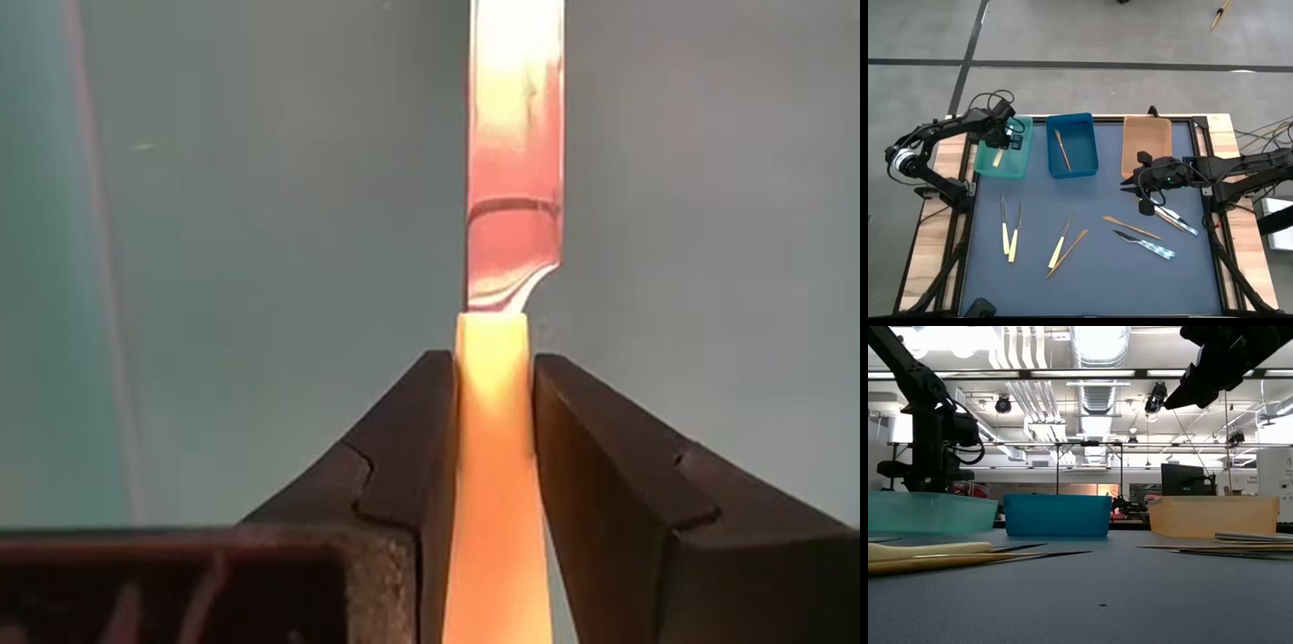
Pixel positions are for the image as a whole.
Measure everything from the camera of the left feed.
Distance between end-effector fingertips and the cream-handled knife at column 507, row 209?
I estimate 2.7cm.
